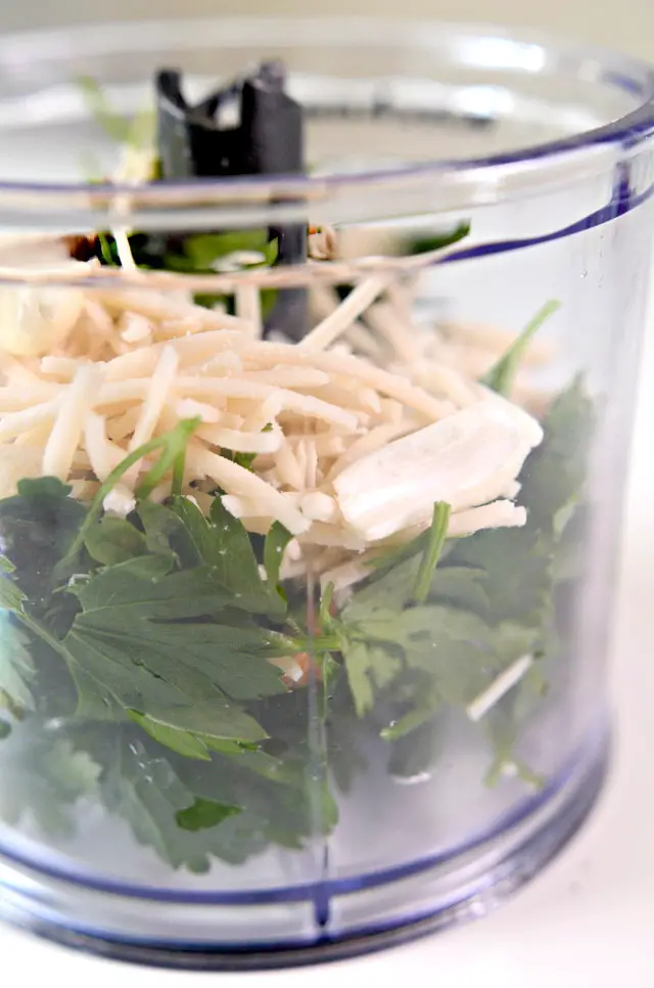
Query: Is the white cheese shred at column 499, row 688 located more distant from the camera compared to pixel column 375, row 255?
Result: Yes.
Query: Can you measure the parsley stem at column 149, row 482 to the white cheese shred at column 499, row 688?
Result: Approx. 6.1 centimeters.
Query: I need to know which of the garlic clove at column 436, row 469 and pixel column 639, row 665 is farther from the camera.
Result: Pixel column 639, row 665.
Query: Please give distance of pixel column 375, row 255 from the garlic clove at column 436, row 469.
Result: Approx. 3.0 centimeters.
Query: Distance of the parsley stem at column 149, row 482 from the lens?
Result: Approx. 19.3 centimeters.
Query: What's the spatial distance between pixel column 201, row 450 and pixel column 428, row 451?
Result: Approx. 3.0 centimeters.
